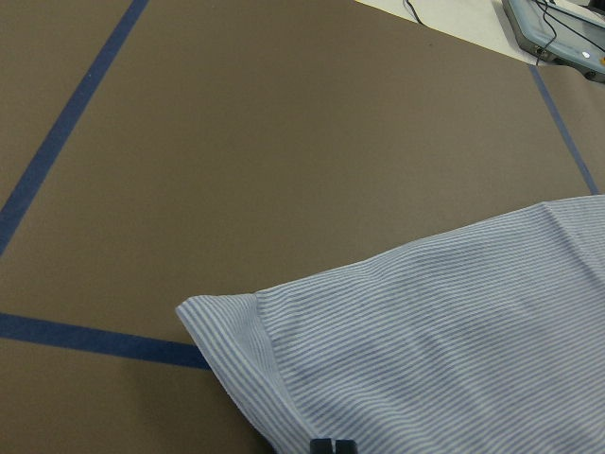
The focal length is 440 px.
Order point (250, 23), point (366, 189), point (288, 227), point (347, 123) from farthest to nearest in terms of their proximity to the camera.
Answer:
point (250, 23) > point (347, 123) > point (366, 189) > point (288, 227)

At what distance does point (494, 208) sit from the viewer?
319 mm

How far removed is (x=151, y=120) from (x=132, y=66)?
0.052 metres

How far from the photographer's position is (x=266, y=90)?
0.319 metres

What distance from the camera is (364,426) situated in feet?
0.620

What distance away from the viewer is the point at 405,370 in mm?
214

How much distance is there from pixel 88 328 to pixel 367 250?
150 millimetres

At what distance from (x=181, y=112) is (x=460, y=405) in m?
0.231

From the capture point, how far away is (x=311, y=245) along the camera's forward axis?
0.247 metres

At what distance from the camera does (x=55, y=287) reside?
0.190 meters

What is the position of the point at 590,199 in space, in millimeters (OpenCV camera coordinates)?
(233, -25, 355)

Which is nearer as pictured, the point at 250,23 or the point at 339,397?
the point at 339,397

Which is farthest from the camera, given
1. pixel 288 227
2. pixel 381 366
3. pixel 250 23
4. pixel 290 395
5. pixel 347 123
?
pixel 250 23

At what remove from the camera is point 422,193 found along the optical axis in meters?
0.304

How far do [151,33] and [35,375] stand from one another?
247 millimetres

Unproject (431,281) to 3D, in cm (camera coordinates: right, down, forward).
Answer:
(7.4, 3.0, 25.5)

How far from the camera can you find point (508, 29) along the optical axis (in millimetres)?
843

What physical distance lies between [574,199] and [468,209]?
106 mm

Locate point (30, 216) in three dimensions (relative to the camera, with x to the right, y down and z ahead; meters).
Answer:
(-0.128, -0.006, 0.206)

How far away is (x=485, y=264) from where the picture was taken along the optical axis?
27.7 centimetres

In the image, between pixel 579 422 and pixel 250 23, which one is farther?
pixel 250 23

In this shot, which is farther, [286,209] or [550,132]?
[550,132]

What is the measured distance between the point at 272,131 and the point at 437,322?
0.159 meters
